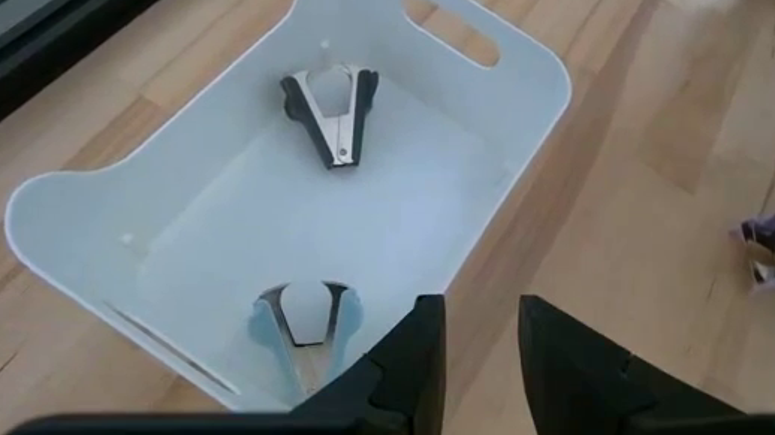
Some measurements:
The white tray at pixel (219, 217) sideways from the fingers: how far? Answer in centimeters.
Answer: left by 12.4 cm
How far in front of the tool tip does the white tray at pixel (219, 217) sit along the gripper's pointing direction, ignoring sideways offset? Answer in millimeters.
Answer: 137 mm
